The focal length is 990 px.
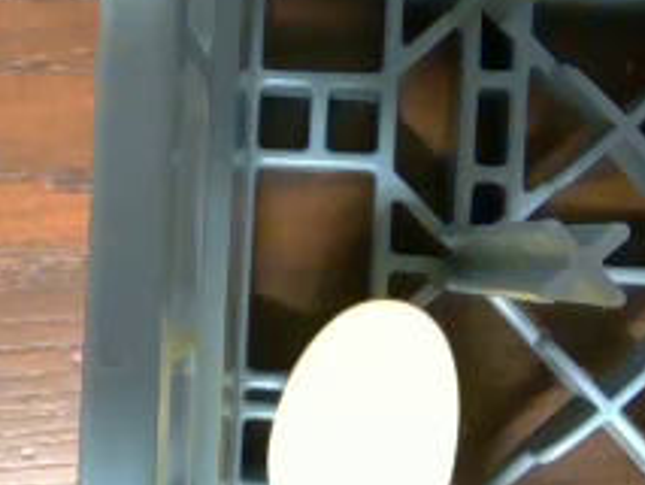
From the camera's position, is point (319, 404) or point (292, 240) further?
point (292, 240)

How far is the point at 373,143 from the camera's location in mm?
209

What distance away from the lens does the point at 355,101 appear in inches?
8.11

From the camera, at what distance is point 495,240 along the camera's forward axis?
0.159 m

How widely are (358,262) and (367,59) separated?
4.3 cm

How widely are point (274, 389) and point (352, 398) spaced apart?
27 millimetres

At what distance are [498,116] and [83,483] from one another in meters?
0.121

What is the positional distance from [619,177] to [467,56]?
0.040 meters

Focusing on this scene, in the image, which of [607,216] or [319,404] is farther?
[607,216]

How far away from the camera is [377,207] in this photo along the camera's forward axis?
0.200 meters

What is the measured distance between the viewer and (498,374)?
214 mm

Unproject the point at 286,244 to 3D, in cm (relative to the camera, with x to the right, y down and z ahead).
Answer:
(-0.9, 0.0, 21.4)

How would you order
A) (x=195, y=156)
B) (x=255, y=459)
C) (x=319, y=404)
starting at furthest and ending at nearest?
(x=255, y=459) → (x=319, y=404) → (x=195, y=156)

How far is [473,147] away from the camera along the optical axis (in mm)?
202

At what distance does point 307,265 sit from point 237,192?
0.144 feet

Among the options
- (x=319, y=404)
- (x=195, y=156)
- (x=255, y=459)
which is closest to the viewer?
(x=195, y=156)

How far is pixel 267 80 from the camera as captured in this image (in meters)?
0.199

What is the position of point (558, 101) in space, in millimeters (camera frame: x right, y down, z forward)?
(45, -27, 202)

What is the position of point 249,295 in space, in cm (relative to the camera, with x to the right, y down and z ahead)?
(-1.6, 1.2, 21.3)

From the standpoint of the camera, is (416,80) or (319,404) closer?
(319,404)

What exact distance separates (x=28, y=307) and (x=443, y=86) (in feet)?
0.334

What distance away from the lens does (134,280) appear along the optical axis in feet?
0.378

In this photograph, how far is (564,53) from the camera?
211mm
